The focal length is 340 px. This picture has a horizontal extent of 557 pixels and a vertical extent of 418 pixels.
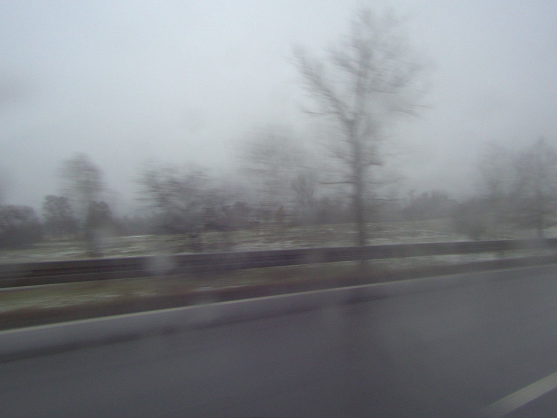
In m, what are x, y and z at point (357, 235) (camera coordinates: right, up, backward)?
(6.81, -2.25, -30.29)

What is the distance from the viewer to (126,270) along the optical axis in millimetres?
5076

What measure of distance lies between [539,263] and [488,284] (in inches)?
190

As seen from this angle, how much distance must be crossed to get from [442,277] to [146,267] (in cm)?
659

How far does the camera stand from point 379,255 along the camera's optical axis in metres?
8.06

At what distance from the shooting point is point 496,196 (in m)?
20.3

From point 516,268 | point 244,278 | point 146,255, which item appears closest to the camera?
point 146,255

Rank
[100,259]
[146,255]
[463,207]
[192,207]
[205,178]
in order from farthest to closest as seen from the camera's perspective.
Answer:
1. [463,207]
2. [205,178]
3. [192,207]
4. [146,255]
5. [100,259]

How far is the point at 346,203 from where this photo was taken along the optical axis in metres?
30.7

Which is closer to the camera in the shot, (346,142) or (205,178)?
(346,142)

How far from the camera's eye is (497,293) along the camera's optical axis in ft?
21.4

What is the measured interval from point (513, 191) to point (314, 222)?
14310mm

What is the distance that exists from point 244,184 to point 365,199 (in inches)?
760

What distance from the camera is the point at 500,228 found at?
20.1m

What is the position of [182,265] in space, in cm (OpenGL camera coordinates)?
(-158, -90, -557)

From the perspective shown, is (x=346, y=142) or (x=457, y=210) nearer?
(x=346, y=142)

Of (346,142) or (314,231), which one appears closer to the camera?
(314,231)

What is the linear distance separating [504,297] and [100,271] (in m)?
6.65

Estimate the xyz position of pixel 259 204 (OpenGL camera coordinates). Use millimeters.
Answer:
(-825, 196, -14400)

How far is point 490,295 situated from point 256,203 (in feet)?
29.5

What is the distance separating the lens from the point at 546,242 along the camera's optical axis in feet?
39.6

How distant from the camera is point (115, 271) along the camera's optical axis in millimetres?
4993

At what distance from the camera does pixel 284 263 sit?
6.69 metres
